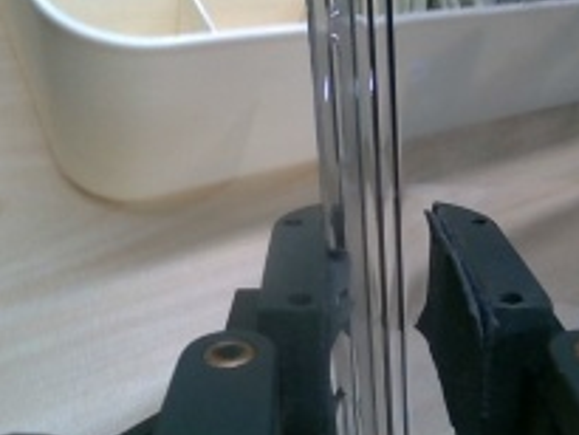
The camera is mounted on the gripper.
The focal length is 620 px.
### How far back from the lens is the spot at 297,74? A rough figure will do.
roughly 19 centimetres

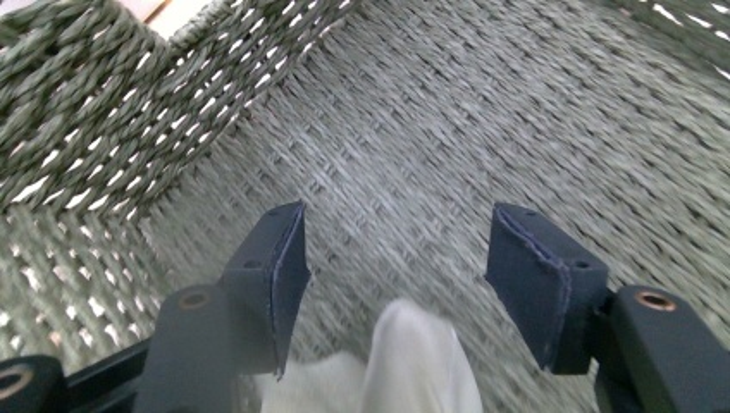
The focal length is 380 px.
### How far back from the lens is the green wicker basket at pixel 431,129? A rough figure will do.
roughly 18 centimetres

